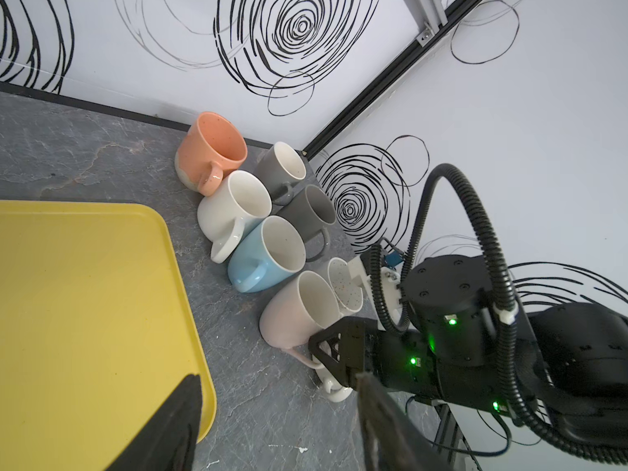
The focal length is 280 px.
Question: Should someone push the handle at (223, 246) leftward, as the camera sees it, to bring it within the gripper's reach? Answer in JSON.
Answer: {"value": "no"}

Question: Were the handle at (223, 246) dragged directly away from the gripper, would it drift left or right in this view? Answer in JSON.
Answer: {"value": "left"}

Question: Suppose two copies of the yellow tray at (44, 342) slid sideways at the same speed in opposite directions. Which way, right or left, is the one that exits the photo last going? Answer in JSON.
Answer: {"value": "right"}

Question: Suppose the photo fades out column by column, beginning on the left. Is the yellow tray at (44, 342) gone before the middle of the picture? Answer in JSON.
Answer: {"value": "yes"}

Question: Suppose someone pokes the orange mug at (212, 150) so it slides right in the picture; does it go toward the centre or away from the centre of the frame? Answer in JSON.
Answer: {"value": "toward the centre"}

